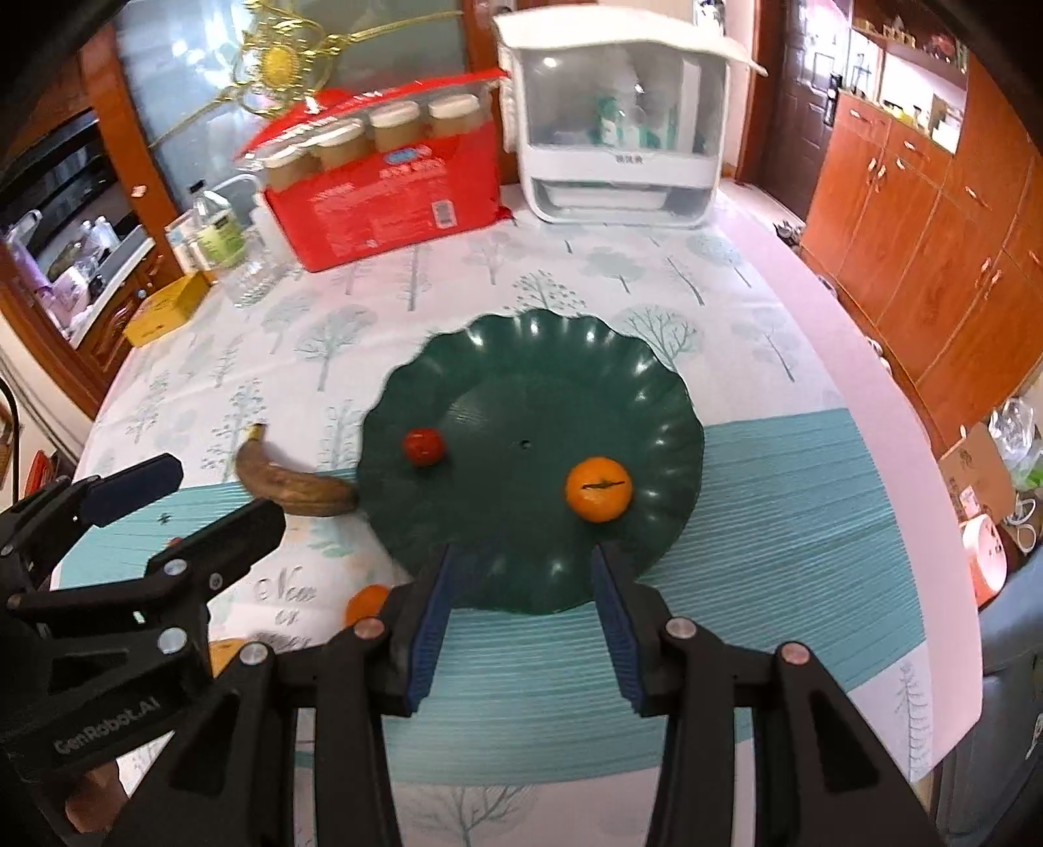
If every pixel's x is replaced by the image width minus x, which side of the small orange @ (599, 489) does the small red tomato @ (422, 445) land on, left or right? Right.
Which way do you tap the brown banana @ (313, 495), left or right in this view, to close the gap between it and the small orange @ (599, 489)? Right.
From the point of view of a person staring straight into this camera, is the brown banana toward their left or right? Right.
